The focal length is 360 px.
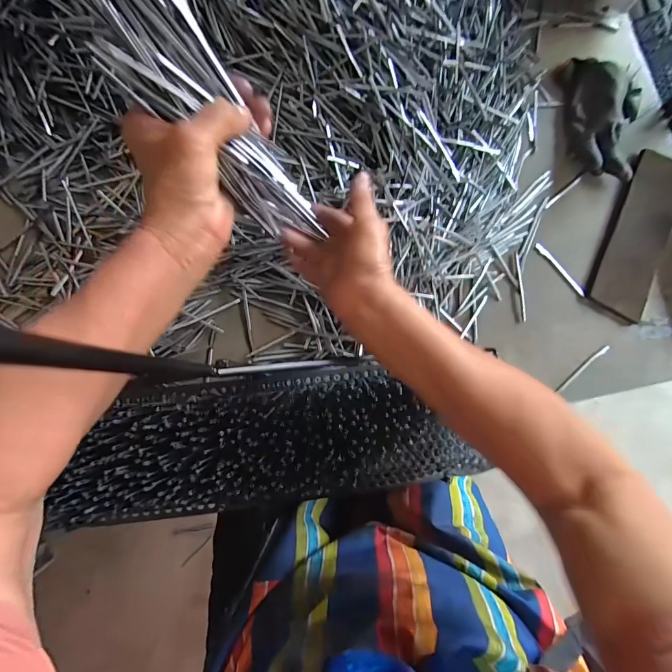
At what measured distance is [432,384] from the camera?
0.304 m

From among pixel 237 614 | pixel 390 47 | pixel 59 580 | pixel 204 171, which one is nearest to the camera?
pixel 204 171

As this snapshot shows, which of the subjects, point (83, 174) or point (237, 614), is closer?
point (237, 614)

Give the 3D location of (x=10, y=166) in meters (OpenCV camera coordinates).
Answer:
(-0.463, -0.241, 0.516)

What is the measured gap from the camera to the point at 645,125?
22.24 inches

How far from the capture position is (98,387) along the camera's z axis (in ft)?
0.793

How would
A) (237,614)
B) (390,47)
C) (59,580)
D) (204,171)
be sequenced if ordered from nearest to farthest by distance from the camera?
(204,171)
(237,614)
(390,47)
(59,580)

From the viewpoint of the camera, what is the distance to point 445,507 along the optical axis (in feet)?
1.579

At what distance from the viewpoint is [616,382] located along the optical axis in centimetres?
52.9

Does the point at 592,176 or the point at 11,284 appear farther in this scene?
the point at 592,176

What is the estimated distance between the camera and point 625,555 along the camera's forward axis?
0.210m

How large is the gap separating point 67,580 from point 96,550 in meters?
0.086

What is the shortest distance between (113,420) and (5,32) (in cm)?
51.5

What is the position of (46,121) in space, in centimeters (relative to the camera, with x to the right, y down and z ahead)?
(-40.3, -29.8, 50.5)

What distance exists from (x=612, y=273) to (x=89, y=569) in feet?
4.106

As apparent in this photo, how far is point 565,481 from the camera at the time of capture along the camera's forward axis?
251 mm

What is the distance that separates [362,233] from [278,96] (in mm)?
318

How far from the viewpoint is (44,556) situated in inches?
34.38

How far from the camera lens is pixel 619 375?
1.729ft

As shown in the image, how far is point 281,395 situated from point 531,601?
1.199 ft

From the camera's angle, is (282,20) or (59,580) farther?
(59,580)

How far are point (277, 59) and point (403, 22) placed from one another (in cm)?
17.3

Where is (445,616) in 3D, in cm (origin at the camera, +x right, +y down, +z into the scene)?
(10.0, 25.7, 33.3)
